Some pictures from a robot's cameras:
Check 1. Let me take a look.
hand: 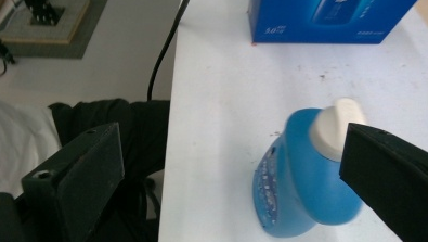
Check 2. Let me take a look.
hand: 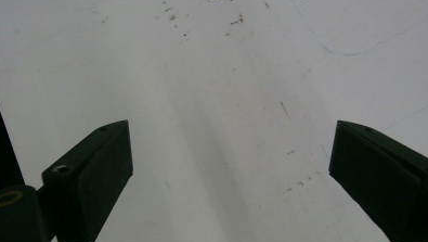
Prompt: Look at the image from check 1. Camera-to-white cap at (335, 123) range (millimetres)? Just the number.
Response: 139

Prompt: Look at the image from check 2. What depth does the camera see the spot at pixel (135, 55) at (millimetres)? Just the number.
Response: 224

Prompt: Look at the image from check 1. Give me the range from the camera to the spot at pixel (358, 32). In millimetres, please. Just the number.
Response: 423

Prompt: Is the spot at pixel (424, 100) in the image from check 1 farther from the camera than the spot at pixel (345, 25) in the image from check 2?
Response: Yes

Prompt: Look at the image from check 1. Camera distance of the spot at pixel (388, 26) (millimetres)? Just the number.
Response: 415

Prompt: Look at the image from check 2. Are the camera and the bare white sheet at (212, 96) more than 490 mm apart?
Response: No

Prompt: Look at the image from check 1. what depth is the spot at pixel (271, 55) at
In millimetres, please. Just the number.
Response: 431

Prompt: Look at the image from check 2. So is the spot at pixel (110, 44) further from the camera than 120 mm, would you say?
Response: Yes

